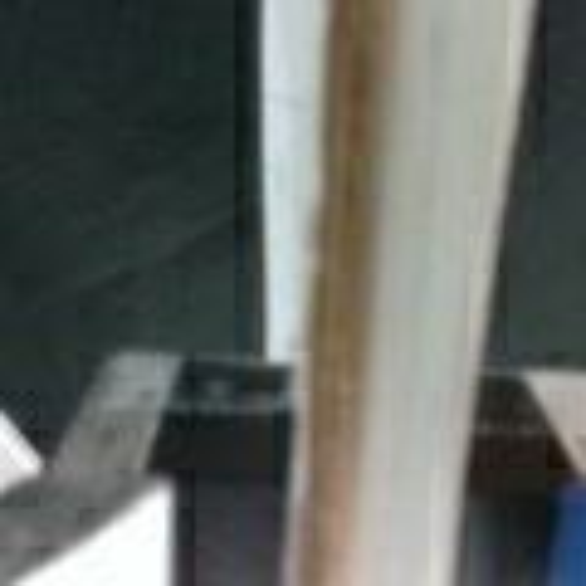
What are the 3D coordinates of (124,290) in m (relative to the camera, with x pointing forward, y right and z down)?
(0.537, -0.139, -0.018)

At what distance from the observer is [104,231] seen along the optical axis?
51.7 cm

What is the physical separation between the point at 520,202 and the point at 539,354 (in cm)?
11.3

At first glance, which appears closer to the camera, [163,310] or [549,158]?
[549,158]

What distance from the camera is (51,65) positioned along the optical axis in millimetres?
471

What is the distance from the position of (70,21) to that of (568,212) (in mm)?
328

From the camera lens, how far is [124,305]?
543mm

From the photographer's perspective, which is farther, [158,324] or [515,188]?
[158,324]

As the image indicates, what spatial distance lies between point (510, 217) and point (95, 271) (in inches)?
11.41

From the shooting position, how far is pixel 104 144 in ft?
1.603

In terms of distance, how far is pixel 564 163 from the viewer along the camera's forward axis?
0.449 meters

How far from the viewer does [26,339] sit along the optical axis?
0.566m

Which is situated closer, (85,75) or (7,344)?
(85,75)

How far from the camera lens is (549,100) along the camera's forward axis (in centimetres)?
43.2

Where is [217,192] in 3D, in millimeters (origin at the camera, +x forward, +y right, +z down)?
(492, -66, -82)

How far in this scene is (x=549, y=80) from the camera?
0.428m

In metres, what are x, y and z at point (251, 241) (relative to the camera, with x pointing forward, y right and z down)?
(0.504, -0.044, -0.051)

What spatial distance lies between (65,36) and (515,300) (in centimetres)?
33.1

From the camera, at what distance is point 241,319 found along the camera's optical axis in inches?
21.04

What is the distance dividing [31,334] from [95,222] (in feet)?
0.367

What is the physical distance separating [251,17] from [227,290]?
18.1 cm
